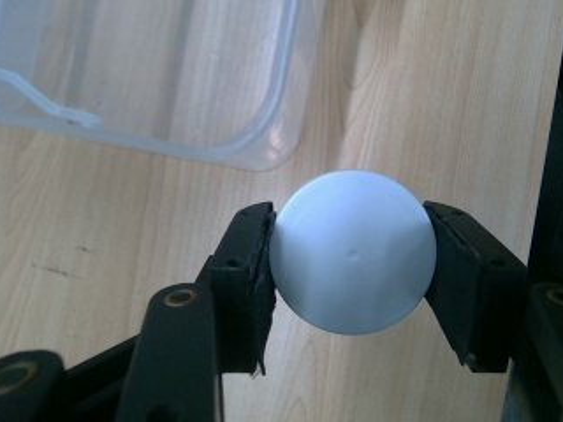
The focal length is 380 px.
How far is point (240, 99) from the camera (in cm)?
26.0
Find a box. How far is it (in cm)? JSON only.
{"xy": [166, 76], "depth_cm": 26.6}
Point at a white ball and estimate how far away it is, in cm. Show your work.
Position in the image: (352, 248)
Edge pixels: (270, 252), (435, 252)
Apparent size = 435 - 270 = 165 px
Physical size ~ 3.8 cm
Distance from the camera = focal length * physical size / apparent size = 380 * 3.8 / 165 = 8.8 cm
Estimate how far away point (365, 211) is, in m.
0.086
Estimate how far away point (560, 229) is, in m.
0.330
